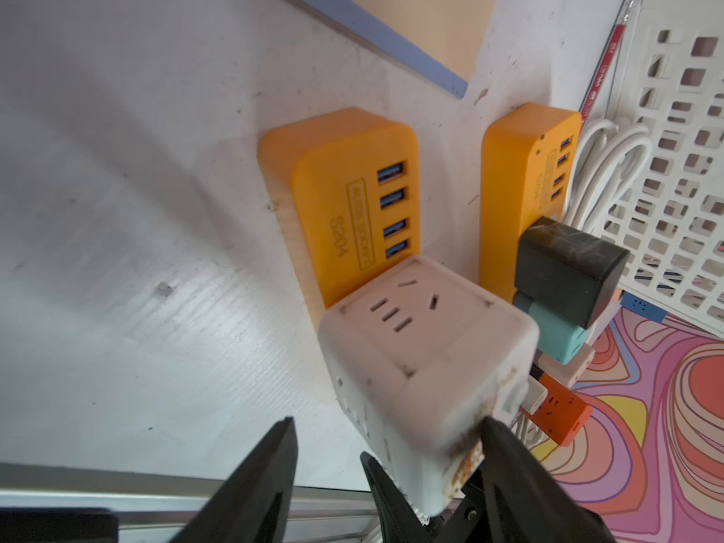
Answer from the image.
> Checking: how far is the point at (648,118) from my camera right now?
Options: 2.2 in | 5.5 in | 8.7 in | 3.5 in
8.7 in
> Checking: how far is the yellow USB strip seen at (354,197) from my camera right now?
Options: 4.1 in | 1.8 in | 6.1 in | 2.7 in
4.1 in
> Checking: how far is the point at (380,416) from my camera right now?
Options: 3.5 in | 5.5 in
3.5 in
